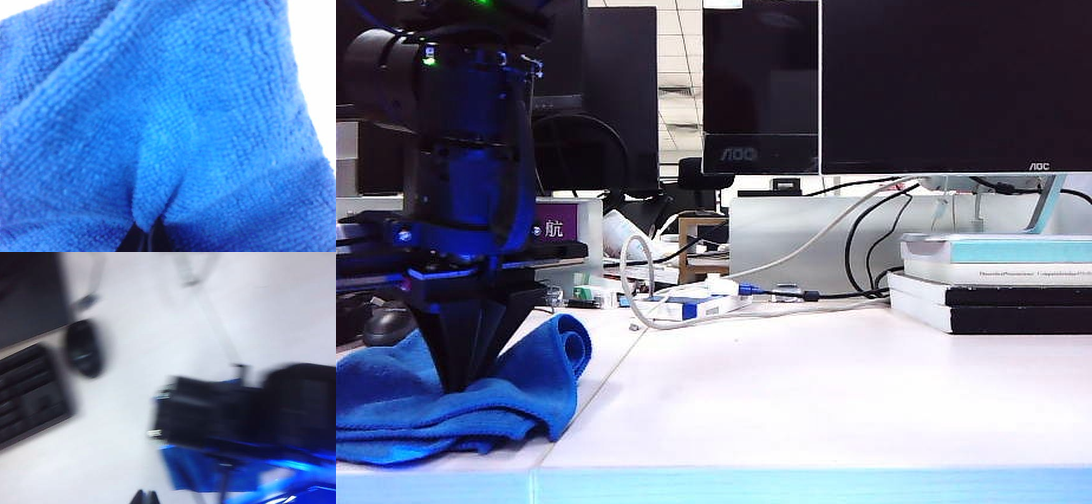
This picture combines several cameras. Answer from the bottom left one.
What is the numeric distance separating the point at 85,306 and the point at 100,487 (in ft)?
1.048

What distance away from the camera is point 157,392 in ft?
1.544

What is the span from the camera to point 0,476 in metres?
0.465

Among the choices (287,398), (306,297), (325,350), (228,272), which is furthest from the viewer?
(228,272)

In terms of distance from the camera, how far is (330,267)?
1.620ft

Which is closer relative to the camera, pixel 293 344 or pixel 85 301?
pixel 293 344

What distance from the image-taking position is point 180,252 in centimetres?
54.6

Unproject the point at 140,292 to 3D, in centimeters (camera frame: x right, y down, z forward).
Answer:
(-5.0, -15.8, 53.2)

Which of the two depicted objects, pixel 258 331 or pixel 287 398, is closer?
pixel 287 398

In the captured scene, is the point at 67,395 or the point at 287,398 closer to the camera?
the point at 287,398

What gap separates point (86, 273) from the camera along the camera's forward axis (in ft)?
1.841

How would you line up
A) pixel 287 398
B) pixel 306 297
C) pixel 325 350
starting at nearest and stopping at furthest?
pixel 287 398 → pixel 325 350 → pixel 306 297

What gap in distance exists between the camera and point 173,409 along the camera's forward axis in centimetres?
22.4

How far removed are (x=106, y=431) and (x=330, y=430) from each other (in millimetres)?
363

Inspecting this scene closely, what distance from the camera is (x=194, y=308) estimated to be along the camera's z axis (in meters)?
0.507

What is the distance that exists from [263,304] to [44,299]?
0.400 meters

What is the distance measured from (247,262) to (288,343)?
6.78 inches

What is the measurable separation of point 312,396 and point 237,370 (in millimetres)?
297

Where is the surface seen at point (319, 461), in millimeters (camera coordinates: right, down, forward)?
(106, 58, 197)

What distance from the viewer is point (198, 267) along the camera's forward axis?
53.1 cm

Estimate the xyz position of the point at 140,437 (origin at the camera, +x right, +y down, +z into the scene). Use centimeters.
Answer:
(-4.4, 9.3, 45.3)

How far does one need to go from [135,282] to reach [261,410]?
0.405 metres

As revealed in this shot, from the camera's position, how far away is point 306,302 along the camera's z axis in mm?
481
